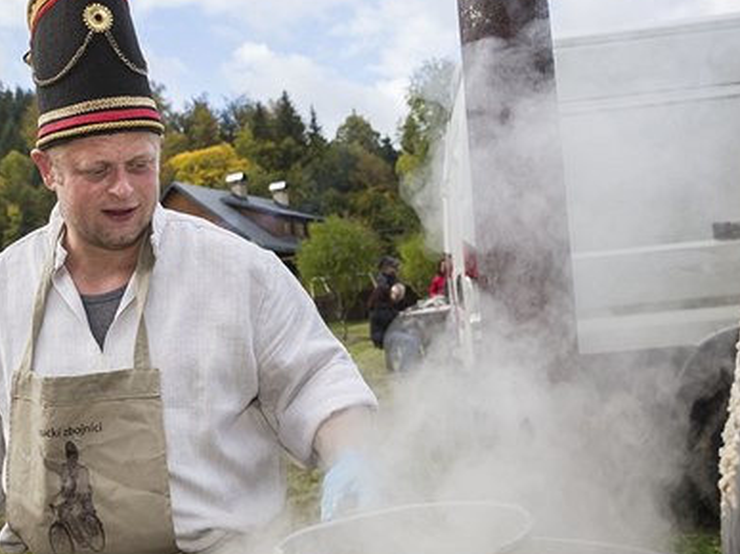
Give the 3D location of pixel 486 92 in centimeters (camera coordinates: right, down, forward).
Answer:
(31, -49, 241)

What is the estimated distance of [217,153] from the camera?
212ft

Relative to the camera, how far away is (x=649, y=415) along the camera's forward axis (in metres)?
4.29

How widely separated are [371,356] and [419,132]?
14.7 metres

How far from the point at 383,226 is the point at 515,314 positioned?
32.5 meters

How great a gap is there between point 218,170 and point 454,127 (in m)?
61.0

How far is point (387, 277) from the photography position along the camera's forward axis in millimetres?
11381

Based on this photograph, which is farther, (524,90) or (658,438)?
(658,438)

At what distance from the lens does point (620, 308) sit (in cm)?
466

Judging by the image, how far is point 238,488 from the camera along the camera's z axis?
2095 millimetres

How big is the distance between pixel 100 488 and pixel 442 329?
362 inches

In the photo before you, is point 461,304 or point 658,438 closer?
point 658,438

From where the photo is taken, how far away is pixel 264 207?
2003 inches

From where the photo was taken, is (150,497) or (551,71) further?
(551,71)

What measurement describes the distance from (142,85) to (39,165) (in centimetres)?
33

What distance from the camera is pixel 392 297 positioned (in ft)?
37.4

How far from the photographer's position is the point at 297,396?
7.11ft

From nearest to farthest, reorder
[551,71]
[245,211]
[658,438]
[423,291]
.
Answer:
[551,71]
[658,438]
[423,291]
[245,211]

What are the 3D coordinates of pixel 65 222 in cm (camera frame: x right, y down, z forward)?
(-75, -13, 223)

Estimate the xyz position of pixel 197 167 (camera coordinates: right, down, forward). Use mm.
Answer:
(-11902, -7597, 62937)

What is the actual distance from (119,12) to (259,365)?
0.93m

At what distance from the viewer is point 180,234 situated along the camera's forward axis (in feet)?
7.31

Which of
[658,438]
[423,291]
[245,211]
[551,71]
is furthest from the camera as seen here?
[245,211]
